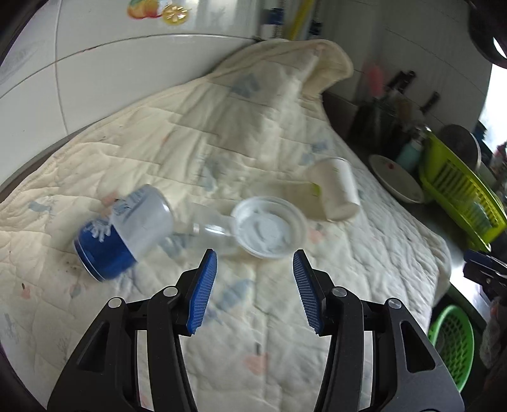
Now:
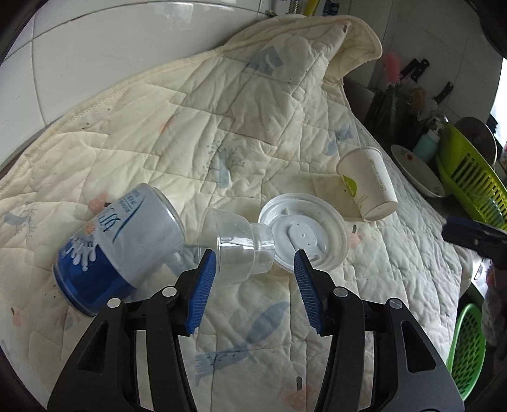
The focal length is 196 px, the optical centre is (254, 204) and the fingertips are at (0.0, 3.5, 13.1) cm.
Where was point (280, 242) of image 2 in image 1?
[249, 234]
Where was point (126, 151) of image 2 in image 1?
[133, 159]
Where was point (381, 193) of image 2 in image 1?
[342, 196]
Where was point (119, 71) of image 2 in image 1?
[128, 95]
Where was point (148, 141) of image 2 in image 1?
[151, 152]
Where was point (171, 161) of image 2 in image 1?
[168, 169]
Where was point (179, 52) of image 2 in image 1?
[177, 78]
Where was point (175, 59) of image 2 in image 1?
[172, 86]
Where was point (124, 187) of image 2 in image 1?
[131, 187]
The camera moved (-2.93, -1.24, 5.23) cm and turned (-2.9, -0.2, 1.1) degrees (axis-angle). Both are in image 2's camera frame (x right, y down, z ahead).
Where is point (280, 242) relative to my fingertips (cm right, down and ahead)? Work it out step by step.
In image 1: (249, 234)
Lens distortion: small
With the camera's turn undone = (249, 234) rotated by (2.9, 0.2, -1.1) degrees = (250, 224)
Parallax in x = 250 - 280 = -30 px
Pixels from centre = 250 - 254 = -4 px
Depth = (focal length * move right - pixels from centre * move ahead) / parallax = (196 * (-2.93) - (-4) * 5.23) / (-30) = (-574.28 - (-20.92)) / (-30) = -553.36 / (-30) = 18.4 cm
Right of the camera = (x - centre x) * depth / focal length = (280 - 254) * 18.4 / 196 = 2.4 cm
Down from the camera = (y - centre y) * depth / focal length = (242 - 204) * 18.4 / 196 = 3.6 cm
Offset = (right, down, depth) - fingertips = (2.4, 3.6, 18.4) - (0.0, 3.5, 13.1) = (2.4, 0.1, 5.3) cm
Between the fingers? no
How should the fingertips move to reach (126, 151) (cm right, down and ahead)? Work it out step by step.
In image 1: (133, 159)
Lens distortion: too large to triangulate
Estimated depth ~ 17.2 cm
Right of the camera ~ -13.9 cm
Down from the camera ~ -5.8 cm
Offset = (right, down, depth) - fingertips = (-13.9, -5.8, 17.2) - (0.0, 3.5, 13.1) = (-13.9, -9.3, 4.1) cm
Between the fingers? no
